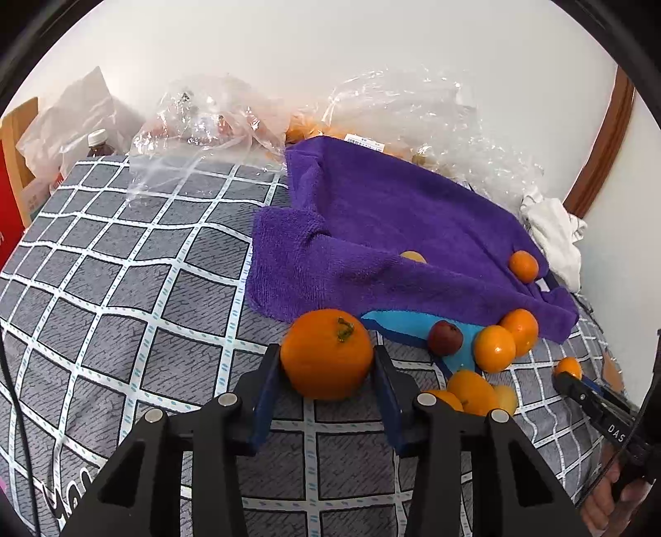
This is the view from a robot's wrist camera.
Input: nearer the camera? the point at column 522, row 314 or the big purple towel located at column 393, row 231
Output: The point at column 522, row 314, I think.
Input: What's the depth to the point at column 268, row 264?
Output: 13 centimeters.
Input: Which is closer: the point at column 247, row 300, the point at column 280, row 143?
Output: The point at column 247, row 300, it seems.
Input: Checking: how far is the grey bedspread located at column 124, row 289 from my camera right now?
Output: 12 centimeters or so.
Input: At what distance from the camera does the point at column 187, row 105 appear?
Output: Close to 20 centimeters.
Input: Distance of the point at column 219, row 423 from the lens?
Output: 6 centimeters.
Input: If you measured straight from the grey bedspread located at column 124, row 289 to the big purple towel located at column 393, row 231 with a ruler, what would you get?
Output: My estimate is 22 centimeters.
